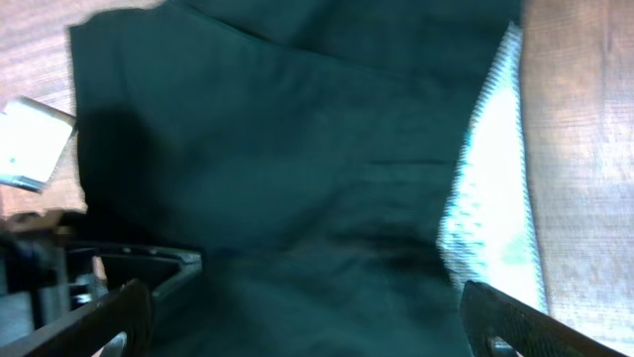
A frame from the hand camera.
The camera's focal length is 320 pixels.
The approach depth from the fingertips to the dark garment at column 273, row 110 is about 13.8 cm.
You point straight at the dark garment at column 273, row 110 after moving 2.7 cm left and 2.3 cm up.
